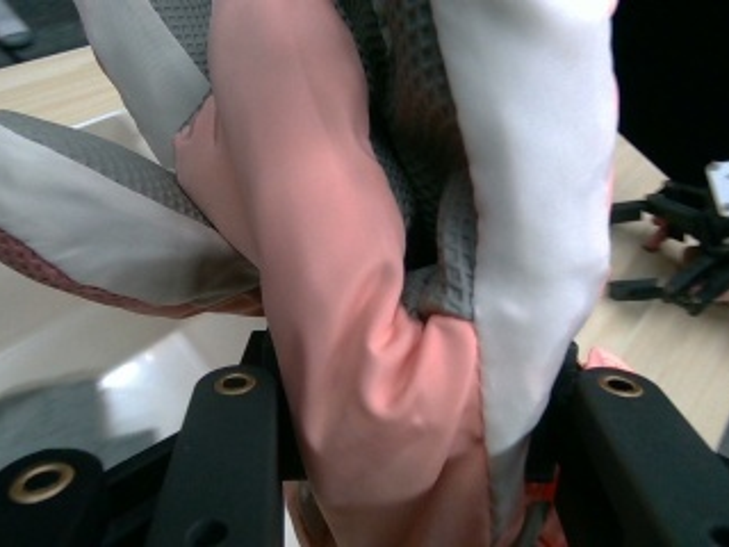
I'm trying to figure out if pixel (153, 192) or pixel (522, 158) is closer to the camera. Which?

pixel (522, 158)

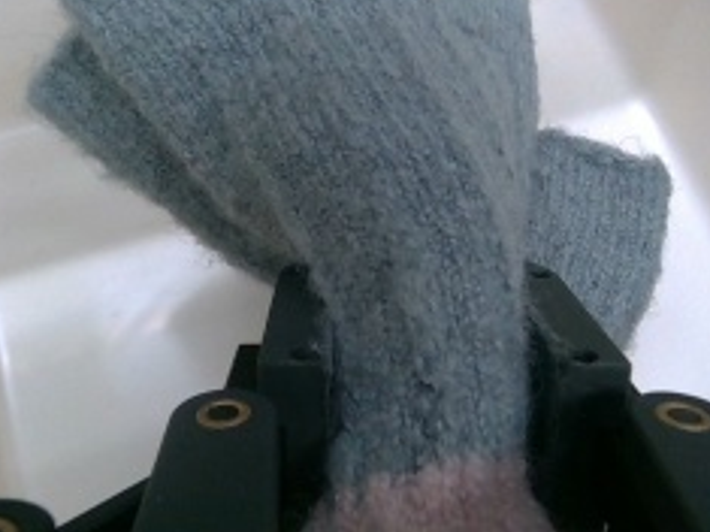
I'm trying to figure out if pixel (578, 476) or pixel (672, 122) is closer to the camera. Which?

pixel (578, 476)

